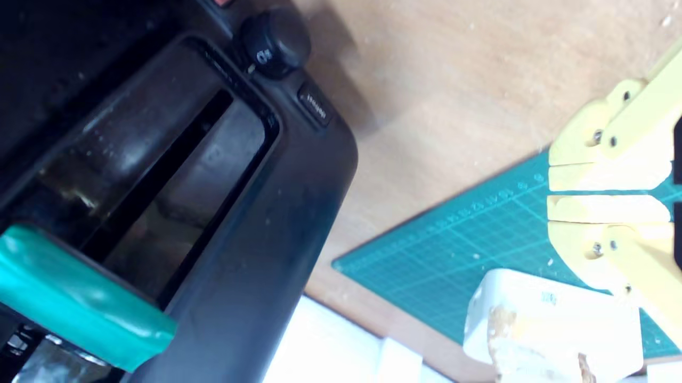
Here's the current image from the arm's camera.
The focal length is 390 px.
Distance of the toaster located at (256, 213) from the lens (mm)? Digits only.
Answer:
216
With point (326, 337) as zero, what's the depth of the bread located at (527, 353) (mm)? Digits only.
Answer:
-284
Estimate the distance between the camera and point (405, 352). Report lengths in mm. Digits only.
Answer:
669
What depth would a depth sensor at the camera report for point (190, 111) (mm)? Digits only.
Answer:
197
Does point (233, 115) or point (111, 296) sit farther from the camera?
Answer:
point (233, 115)
